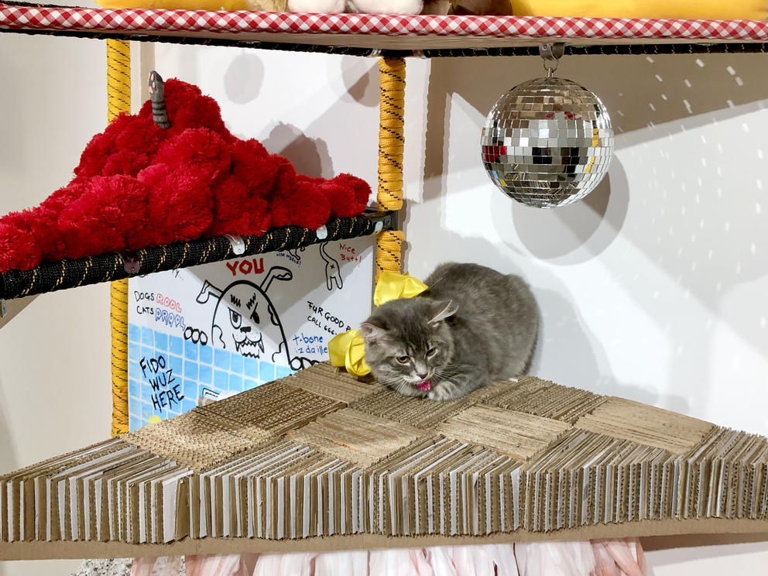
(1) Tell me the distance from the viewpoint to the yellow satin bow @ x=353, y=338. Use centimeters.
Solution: 173.8 cm
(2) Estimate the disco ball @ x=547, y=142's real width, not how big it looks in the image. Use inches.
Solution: 7.3 in
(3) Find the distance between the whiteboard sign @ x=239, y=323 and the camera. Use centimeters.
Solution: 219.3 cm
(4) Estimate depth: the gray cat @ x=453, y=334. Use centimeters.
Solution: 170.9 cm
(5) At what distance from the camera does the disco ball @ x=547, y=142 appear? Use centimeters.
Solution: 144.1 cm
